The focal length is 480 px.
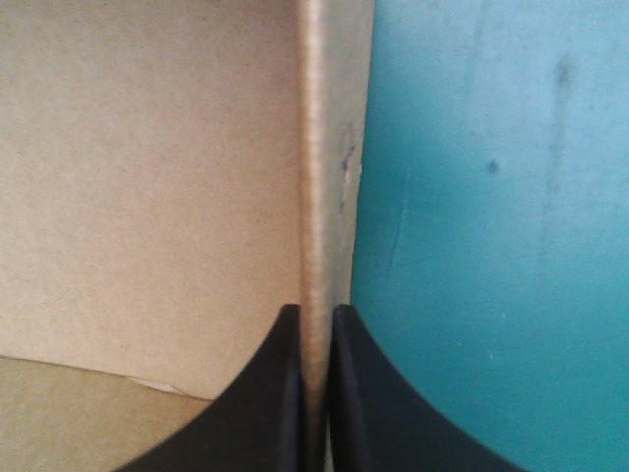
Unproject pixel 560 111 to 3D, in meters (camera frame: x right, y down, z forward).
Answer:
(0.087, -0.035, 0.171)

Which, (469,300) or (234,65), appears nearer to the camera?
(234,65)

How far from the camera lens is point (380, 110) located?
181 mm

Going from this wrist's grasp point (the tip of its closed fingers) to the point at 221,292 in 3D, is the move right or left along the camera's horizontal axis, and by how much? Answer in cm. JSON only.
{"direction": "left", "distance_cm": 3.8}

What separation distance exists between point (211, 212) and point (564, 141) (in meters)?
0.13

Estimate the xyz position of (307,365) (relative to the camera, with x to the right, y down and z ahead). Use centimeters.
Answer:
(-0.1, 3.0, 9.5)

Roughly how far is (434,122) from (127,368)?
16.7 cm

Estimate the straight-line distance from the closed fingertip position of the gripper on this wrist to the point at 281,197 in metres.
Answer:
0.07

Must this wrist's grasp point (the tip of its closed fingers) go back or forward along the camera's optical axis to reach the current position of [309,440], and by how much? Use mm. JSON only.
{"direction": "back", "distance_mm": 23}

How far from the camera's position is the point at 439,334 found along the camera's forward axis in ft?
0.67

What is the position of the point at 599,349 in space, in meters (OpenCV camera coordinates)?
(0.114, 0.054, 0.195)

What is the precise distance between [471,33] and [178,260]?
0.14 m

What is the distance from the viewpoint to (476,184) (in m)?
0.18

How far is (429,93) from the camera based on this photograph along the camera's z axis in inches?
6.95

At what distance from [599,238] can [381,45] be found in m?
0.11

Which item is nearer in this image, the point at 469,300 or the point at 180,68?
the point at 180,68

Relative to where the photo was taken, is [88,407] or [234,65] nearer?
[234,65]

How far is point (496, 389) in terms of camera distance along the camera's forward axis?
0.678 feet

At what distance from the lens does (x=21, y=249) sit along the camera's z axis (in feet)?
0.68

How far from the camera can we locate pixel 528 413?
207mm

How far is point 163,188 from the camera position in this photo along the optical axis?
186 millimetres

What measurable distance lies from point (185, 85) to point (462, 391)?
16.8 centimetres

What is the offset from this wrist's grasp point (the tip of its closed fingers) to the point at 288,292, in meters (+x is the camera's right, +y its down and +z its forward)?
(-0.011, -0.001, 0.067)

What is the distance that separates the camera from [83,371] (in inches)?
8.74

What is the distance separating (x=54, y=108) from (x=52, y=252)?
60 mm
